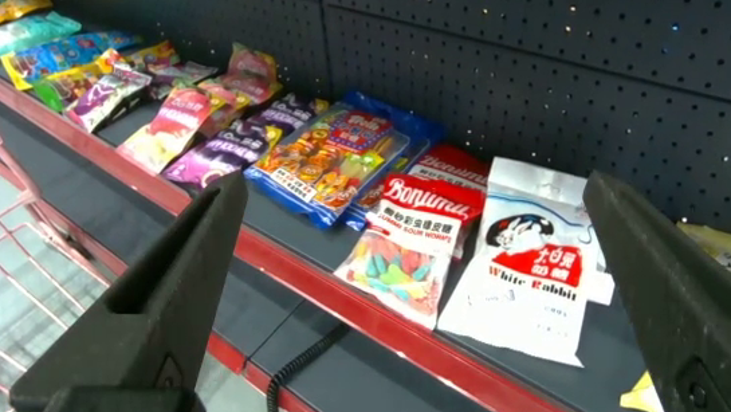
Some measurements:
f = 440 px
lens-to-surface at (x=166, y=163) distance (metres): 0.675
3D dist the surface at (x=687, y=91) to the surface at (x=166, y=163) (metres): 0.679
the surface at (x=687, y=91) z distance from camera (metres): 0.450
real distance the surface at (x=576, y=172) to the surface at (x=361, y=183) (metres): 0.289
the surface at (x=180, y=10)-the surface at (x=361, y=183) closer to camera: surface at (x=361, y=183)
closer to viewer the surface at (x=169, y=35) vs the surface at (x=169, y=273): surface at (x=169, y=273)
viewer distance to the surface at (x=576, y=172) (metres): 0.584
